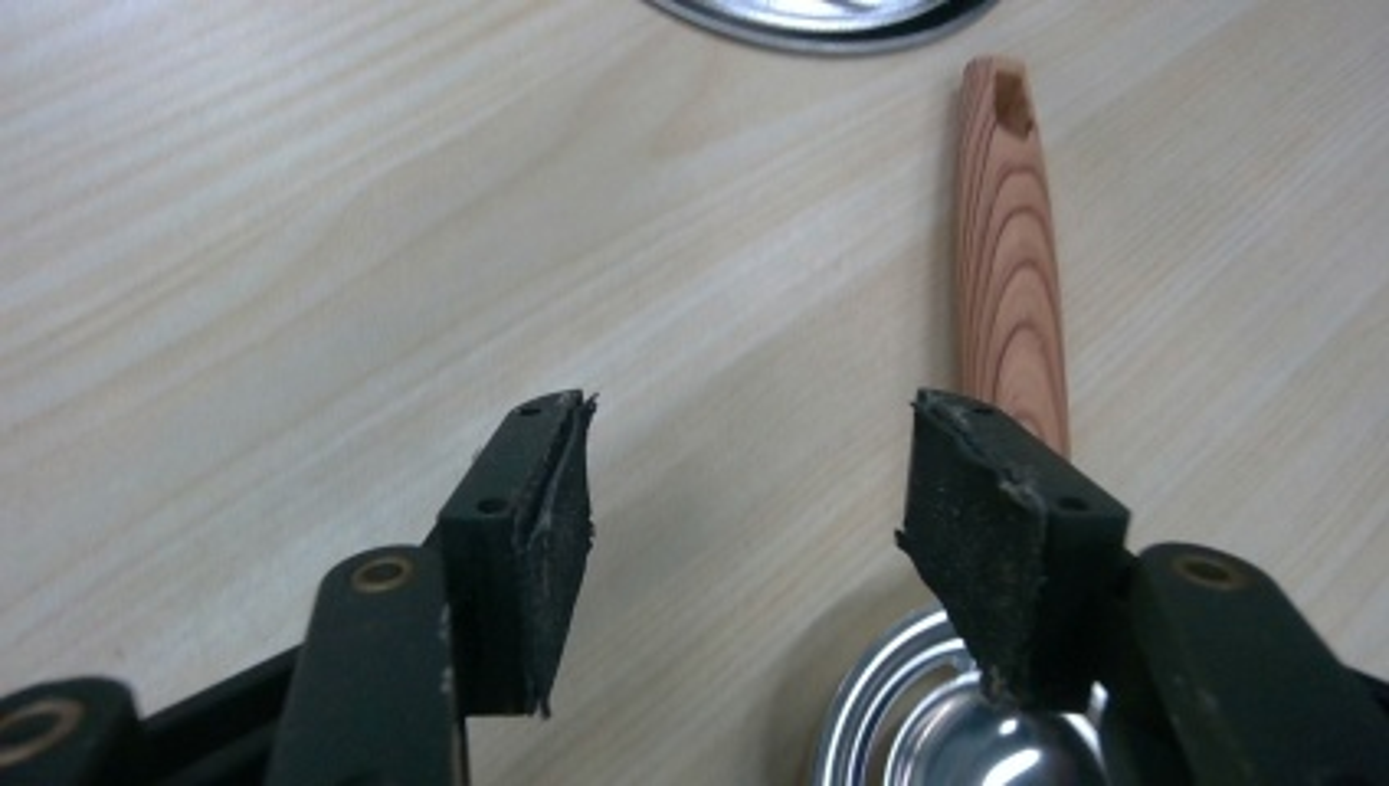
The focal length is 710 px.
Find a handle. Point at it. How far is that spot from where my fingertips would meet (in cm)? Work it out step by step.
Where the fingertips would meet: pixel (759, 433), depth ≈ 11.2 cm
Handle: pixel (1013, 247), depth ≈ 15.2 cm
Forward = object depth − fingertip depth = 15.2 − 11.2 = 4.0 cm
Right of the fingertips ≈ 5.9 cm
Down from the fingertips ≈ -3.8 cm
Straight-line distance = √(forward² + right² + down²) = √(4.0² + 5.9² + (-3.8)²) = 8.1 cm
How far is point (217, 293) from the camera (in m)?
0.138
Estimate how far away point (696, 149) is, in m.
0.166
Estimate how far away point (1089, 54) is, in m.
0.195
